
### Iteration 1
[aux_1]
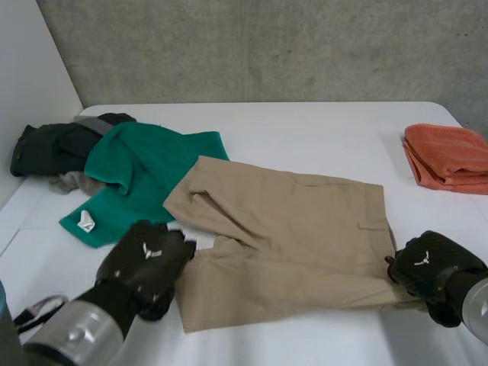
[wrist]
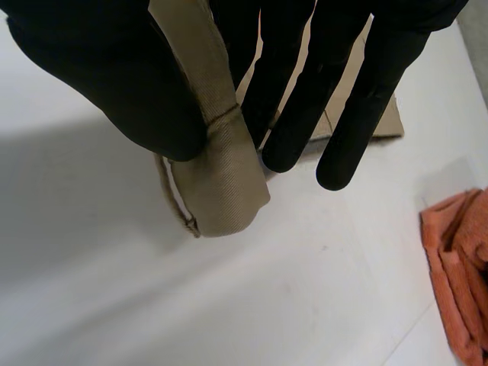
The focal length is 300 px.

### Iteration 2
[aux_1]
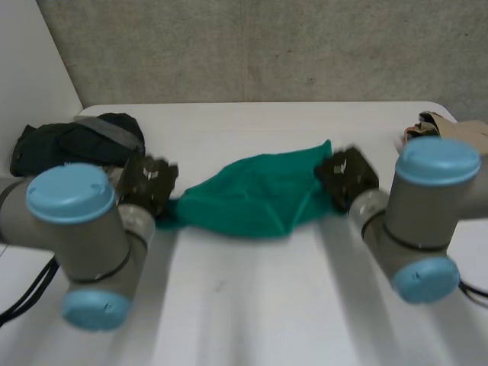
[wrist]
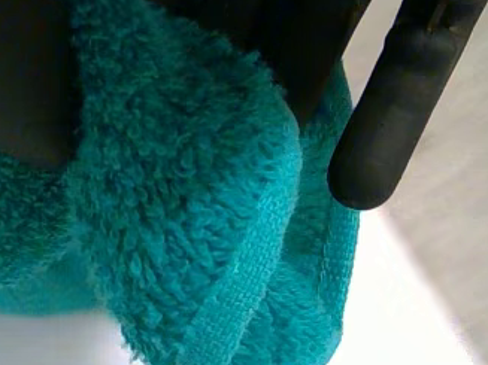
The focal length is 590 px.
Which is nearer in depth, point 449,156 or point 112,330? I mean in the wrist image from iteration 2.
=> point 112,330
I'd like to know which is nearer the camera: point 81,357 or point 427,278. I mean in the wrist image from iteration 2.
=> Looks like point 81,357.
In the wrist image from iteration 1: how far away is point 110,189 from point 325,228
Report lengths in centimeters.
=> Best guess: 19.4 cm.
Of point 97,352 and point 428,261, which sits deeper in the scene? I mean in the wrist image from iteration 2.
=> Point 428,261 lies farther out.
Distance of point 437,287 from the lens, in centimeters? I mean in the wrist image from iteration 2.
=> Depth: 62.7 cm.
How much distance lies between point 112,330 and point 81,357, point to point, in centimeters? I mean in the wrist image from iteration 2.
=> Looks like 2.0 cm.
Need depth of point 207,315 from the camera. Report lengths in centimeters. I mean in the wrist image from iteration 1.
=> 21.1 cm, roughly.
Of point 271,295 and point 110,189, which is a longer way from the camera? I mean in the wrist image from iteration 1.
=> Point 271,295 sits farther back.
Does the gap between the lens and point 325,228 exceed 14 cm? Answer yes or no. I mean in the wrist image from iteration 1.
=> Yes
